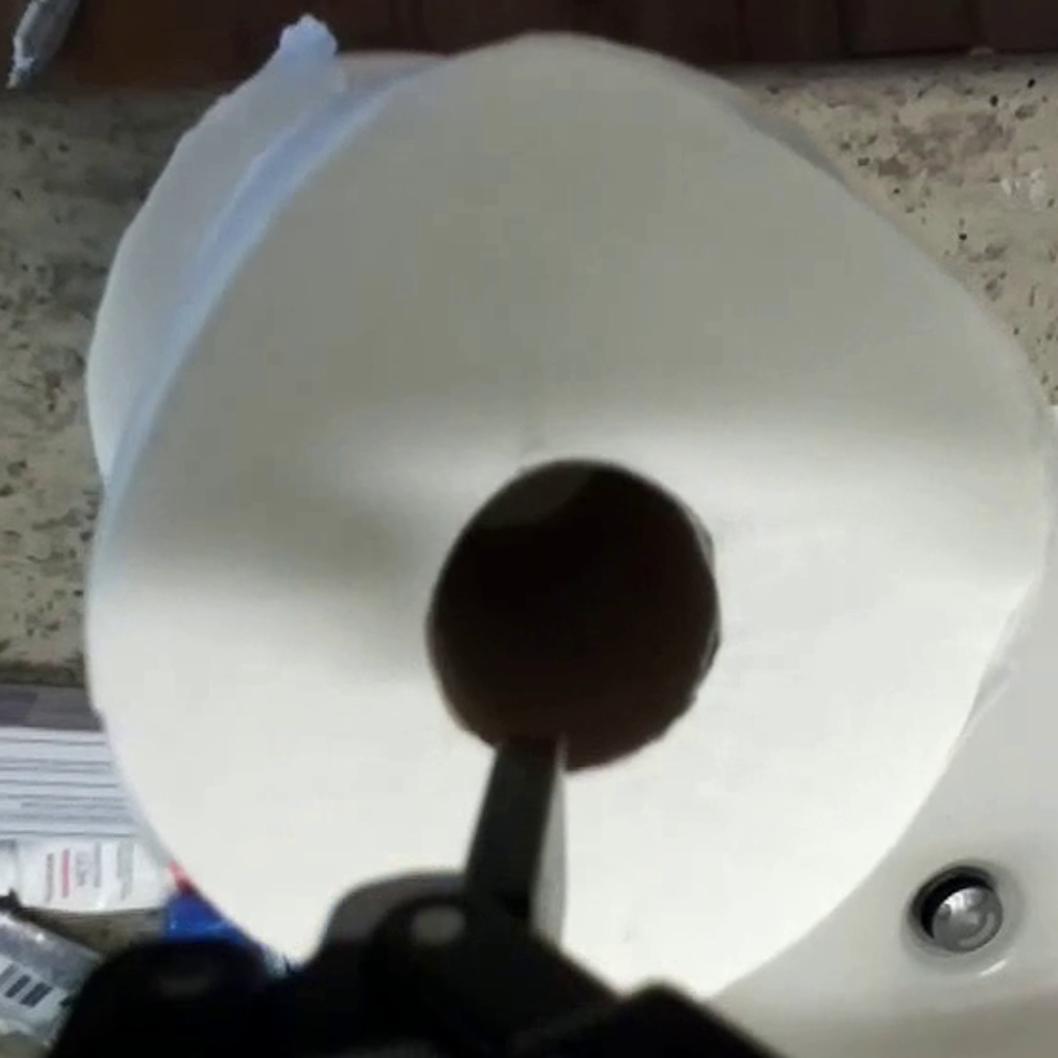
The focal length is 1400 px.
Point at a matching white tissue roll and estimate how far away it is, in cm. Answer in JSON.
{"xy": [548, 274], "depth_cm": 16.5}
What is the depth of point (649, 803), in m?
0.197
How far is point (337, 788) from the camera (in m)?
0.186
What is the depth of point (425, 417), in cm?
16.9
